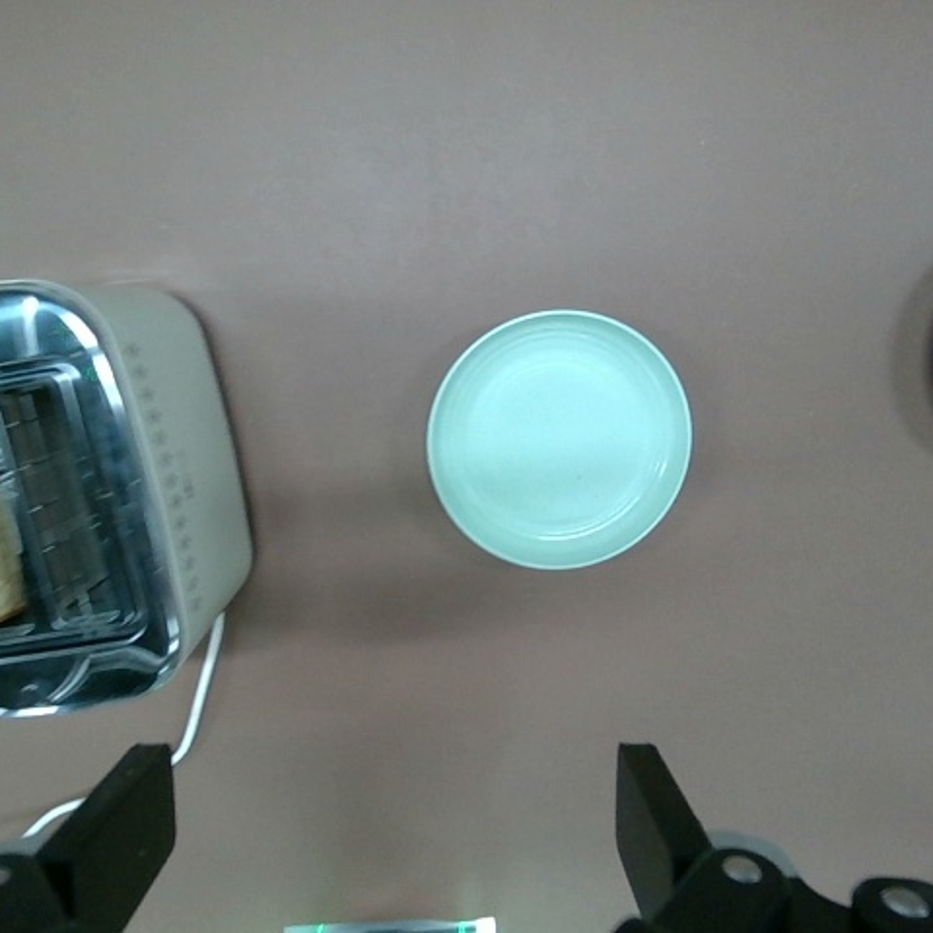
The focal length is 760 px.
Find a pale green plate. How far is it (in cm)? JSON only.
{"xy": [558, 436], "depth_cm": 58.7}
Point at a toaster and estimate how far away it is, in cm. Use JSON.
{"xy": [82, 389], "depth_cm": 40.5}
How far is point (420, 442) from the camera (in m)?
0.594
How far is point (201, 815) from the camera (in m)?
0.671
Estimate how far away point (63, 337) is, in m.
0.397
